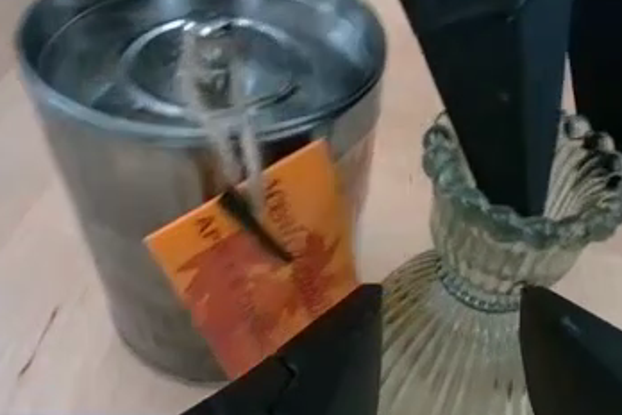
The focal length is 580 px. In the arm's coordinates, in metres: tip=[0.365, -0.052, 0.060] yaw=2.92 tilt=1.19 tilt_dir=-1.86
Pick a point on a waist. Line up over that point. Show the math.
Waist: at (485, 296)
Going straight down, the gripper lands at: (427, 372)
Offset right in the picture ≈ 0.009 m
Offset up in the picture ≈ 0.009 m
Picture right, in the arm's axes = (cos(yaw), sin(yaw)) = (cos(2.92), sin(2.92)) = (-0.976, 0.220)
Picture up, in the arm's axes = (-sin(yaw), cos(yaw)) = (-0.220, -0.976)
Move = offset right · picture right + offset up · picture up = 0.009 · (-0.976, 0.220) + 0.009 · (-0.220, -0.976) = (-0.011, -0.007) m
Target = tip + move = (0.365, -0.052) + (-0.011, -0.007) = (0.354, -0.059) m
Distance to move = √((-0.011)² + (-0.007)²) = 0.013 m
Lined up before moving (within 0.02 m)? 0.013 < 0.02, so yes
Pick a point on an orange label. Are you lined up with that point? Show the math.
Orange label: at (270, 271)
Going straight down, the gripper lands at: (427, 372)
Offset right in the picture ≈ -0.034 m
Offset up in the picture ≈ 0.001 m
Picture right, in the arm's axes = (cos(yaw), sin(yaw)) = (cos(2.92), sin(2.92)) = (-0.976, 0.220)
Picture up, in the arm's axes = (-sin(yaw), cos(yaw)) = (-0.220, -0.976)
Move = offset right · picture right + offset up · picture up = -0.034 · (-0.976, 0.220) + 0.001 · (-0.220, -0.976) = (0.033, -0.008) m
Target = tip + move = (0.365, -0.052) + (0.033, -0.008) = (0.398, -0.060) m
Distance to move = √(0.033² + (-0.008)²) = 0.034 m
Lined up (within 0.02 m)? 0.034 ≥ 0.02, so no
